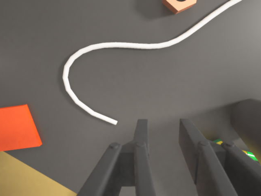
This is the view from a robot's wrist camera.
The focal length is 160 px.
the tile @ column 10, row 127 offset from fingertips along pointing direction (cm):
10.1
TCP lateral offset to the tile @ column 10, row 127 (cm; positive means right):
-22.2
